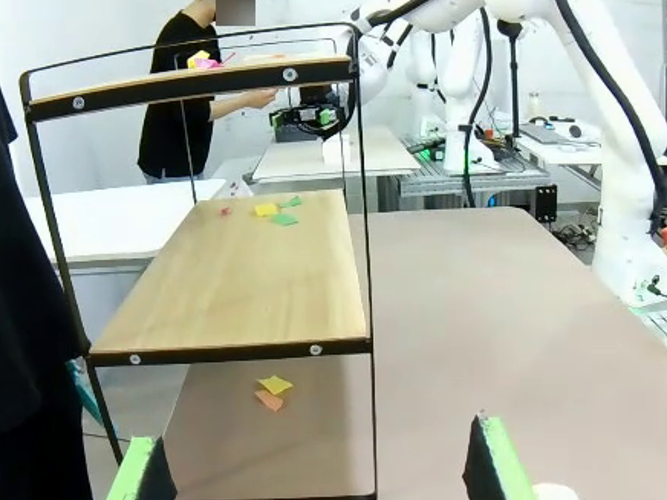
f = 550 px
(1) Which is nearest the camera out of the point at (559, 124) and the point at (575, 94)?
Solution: point at (559, 124)
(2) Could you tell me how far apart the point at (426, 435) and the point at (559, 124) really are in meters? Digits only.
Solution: 2.48
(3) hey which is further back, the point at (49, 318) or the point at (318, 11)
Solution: point at (318, 11)
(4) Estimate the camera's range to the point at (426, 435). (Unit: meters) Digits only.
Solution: 0.50
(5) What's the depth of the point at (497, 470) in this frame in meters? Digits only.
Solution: 0.11
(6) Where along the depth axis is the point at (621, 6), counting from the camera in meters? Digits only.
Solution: 3.39
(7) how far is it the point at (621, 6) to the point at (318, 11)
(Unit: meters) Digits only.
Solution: 2.21
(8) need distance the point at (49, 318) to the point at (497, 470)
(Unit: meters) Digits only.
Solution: 0.67
